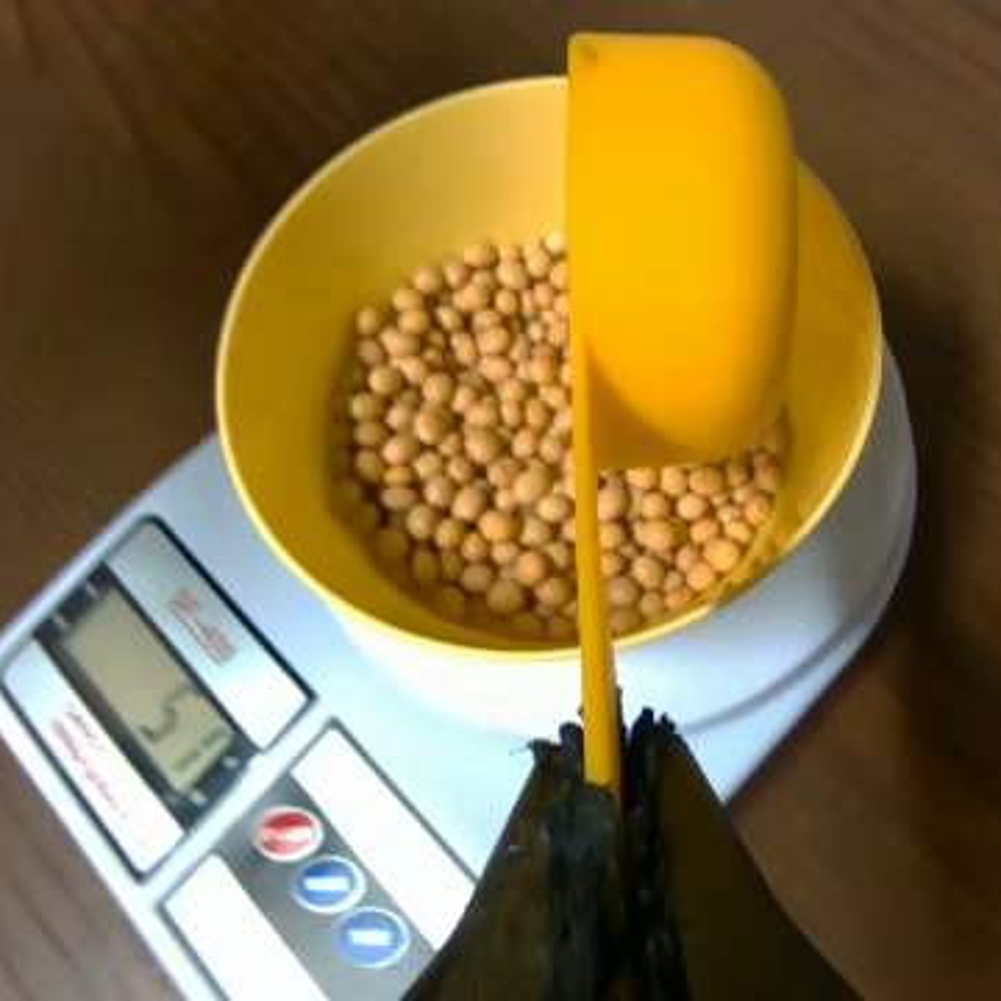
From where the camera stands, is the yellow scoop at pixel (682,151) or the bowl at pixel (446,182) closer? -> The yellow scoop.
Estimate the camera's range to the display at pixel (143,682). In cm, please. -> About 21.0 centimeters.
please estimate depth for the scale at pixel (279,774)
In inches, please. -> About 7.8 inches.
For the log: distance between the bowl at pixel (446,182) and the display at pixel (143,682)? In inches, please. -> About 5.3 inches.
